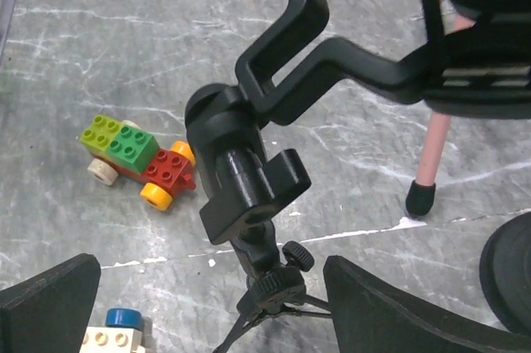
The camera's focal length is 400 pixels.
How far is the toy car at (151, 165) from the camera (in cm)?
35.8
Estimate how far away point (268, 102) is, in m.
0.087
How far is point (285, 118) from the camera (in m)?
0.089
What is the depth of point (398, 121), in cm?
35.8
